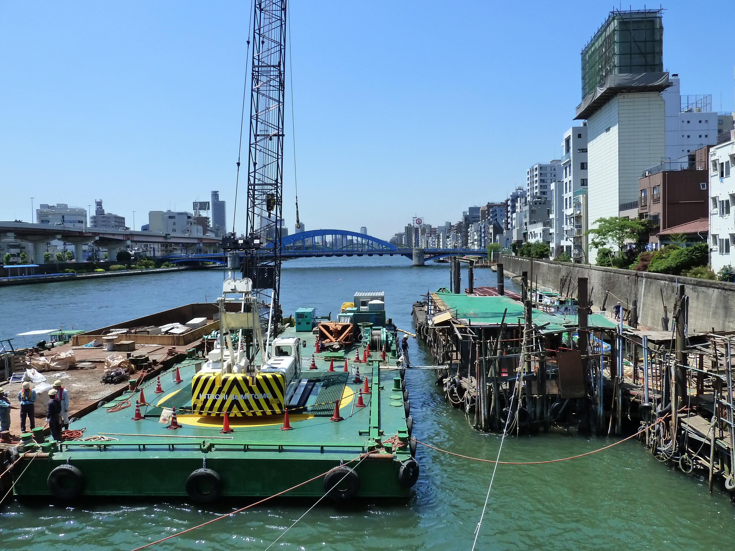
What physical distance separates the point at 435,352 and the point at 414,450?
1875 centimetres

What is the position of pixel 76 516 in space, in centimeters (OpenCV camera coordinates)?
(-662, 549, 1260)

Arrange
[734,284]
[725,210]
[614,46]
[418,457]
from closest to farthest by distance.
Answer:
[418,457], [734,284], [725,210], [614,46]

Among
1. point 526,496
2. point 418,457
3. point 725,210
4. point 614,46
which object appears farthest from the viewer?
point 614,46

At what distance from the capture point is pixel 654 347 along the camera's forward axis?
790 inches

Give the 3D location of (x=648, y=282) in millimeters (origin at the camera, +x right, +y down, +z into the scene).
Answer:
(19716, 471, 38906)

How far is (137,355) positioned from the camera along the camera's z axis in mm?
23500

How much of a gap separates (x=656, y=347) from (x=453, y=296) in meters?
16.5

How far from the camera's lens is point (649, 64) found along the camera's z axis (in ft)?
229

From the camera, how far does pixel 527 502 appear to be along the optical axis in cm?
1426

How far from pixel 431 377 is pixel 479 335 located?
6711 millimetres

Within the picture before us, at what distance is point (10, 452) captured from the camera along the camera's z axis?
12.4 metres

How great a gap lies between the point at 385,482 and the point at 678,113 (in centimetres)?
8302

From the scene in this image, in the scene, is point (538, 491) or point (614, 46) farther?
point (614, 46)

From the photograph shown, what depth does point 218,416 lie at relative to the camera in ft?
48.4

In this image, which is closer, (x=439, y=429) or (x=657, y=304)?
(x=439, y=429)

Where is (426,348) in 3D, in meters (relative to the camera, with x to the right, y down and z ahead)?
(4.06, 5.07, 38.44)

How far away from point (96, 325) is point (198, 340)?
2693cm

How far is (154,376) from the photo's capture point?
67.4 ft

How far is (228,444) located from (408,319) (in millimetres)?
41098

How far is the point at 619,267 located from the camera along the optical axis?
5184 centimetres

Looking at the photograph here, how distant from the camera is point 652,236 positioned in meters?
54.4

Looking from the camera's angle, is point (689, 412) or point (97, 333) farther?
point (97, 333)
